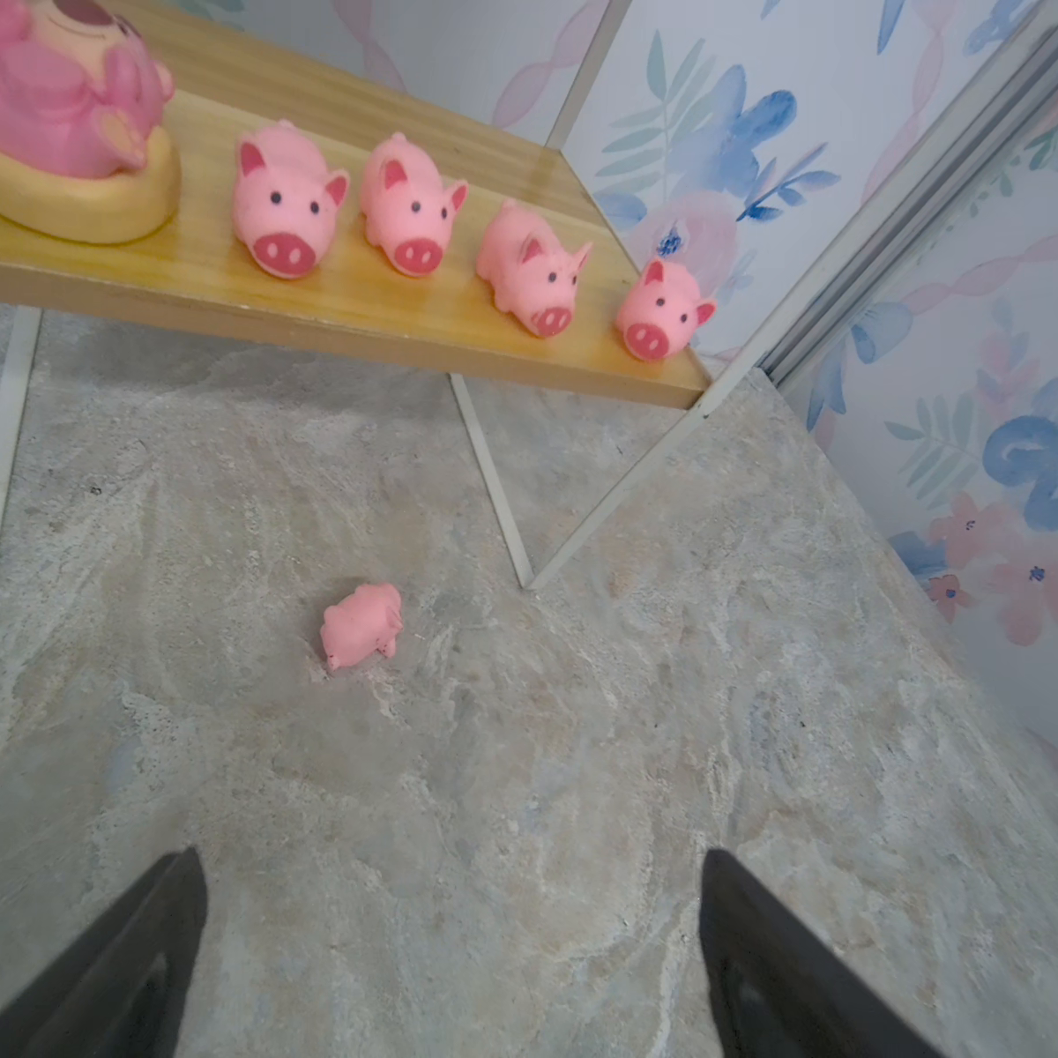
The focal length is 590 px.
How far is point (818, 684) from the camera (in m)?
0.43
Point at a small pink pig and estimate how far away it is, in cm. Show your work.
Position in the image: (286, 200)
Endpoints: (284, 278), (296, 128)
Apparent span = √((296 − 284)² + (278 − 128)²) = 150 px
Real span ≈ 4.5 cm
Depth = focal length × real span ÷ apparent span = 590 × 4.5 ÷ 150 = 17.7 cm
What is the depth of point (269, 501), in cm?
33.7
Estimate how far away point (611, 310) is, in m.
0.27
